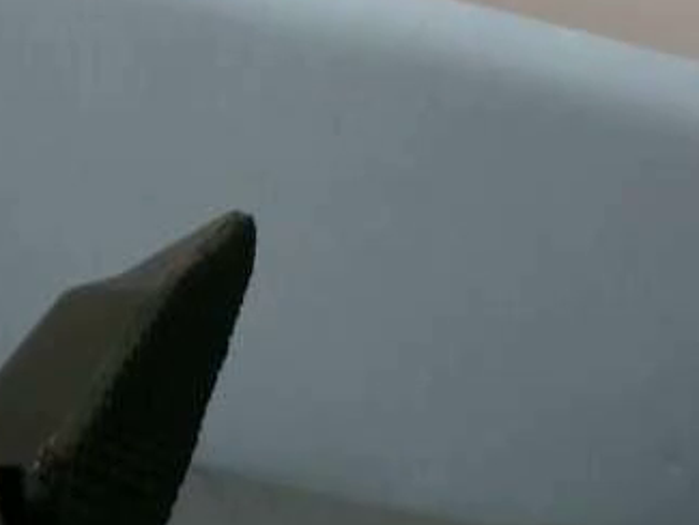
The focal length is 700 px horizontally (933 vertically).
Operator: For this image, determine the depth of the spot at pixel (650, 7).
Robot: Around 729mm.
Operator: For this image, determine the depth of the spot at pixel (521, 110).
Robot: Around 635mm.
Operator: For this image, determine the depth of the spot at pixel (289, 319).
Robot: Around 709mm.
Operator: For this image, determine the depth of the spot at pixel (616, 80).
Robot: Around 625mm.
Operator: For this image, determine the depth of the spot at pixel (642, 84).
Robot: Around 622mm.
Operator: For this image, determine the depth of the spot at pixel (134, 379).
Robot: Around 95mm.
